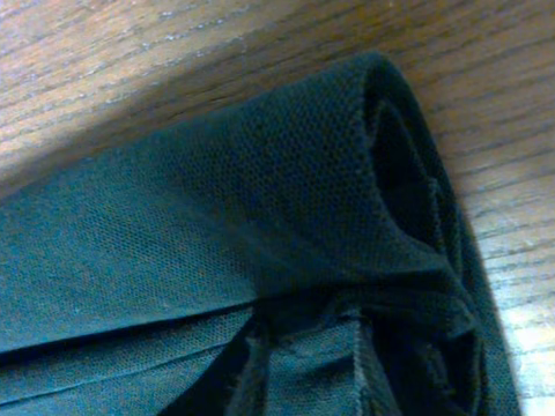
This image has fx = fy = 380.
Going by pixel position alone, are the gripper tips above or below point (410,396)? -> In the photo, the gripper tips are above point (410,396).
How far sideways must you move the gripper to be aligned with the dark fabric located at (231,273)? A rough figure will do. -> My estimate is 0.02 m to the left.
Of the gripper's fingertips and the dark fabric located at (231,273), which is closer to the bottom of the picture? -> The gripper's fingertips are closer to the bottom edge than the dark fabric located at (231,273).
